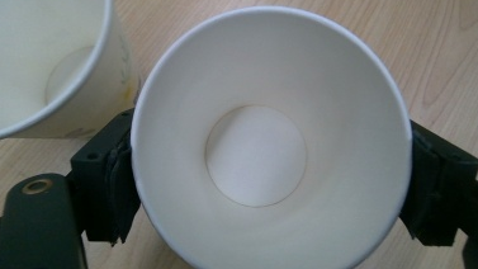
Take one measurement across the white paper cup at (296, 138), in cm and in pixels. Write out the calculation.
Actual size ~ 7.5 cm
Edges: (132, 138), (410, 138)
Apparent size = 410 - 132 = 278 px
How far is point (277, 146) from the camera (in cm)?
13.5
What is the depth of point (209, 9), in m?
0.167
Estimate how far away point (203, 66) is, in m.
0.092
